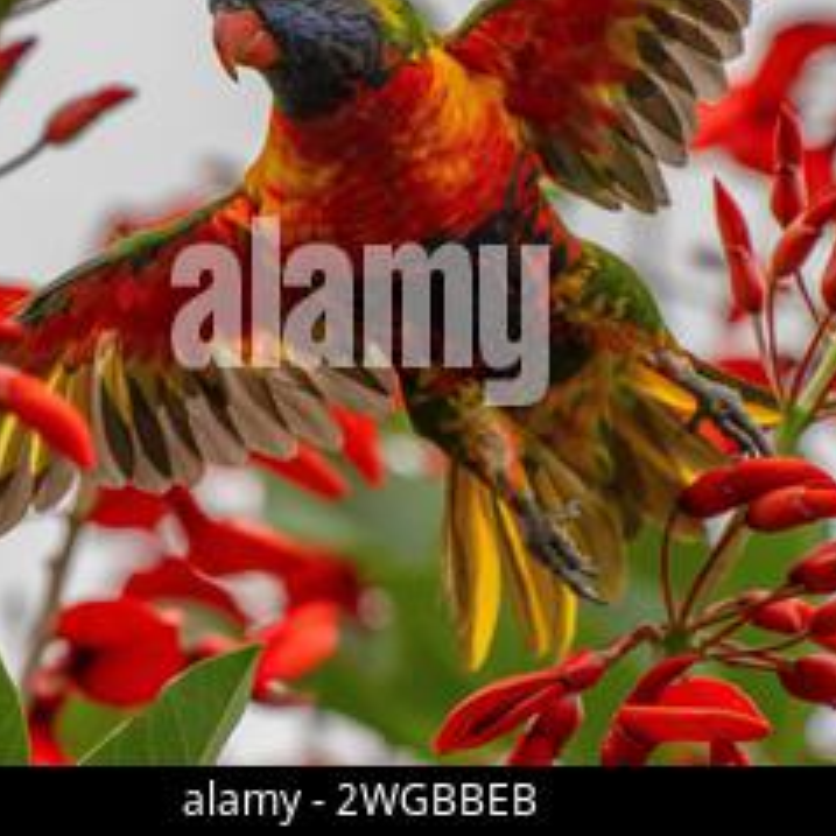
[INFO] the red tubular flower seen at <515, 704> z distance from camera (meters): 0.947
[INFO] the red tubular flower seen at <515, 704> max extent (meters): 0.042
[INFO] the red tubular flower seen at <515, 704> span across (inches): 0.4
